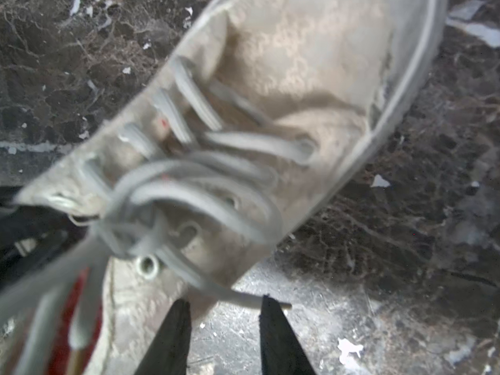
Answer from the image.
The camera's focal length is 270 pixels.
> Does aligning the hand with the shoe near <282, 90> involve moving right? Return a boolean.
true
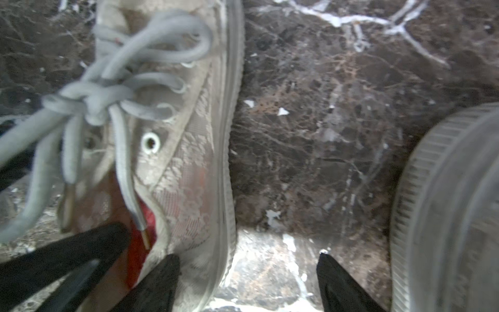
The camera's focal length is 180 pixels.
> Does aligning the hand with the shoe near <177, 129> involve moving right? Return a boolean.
false
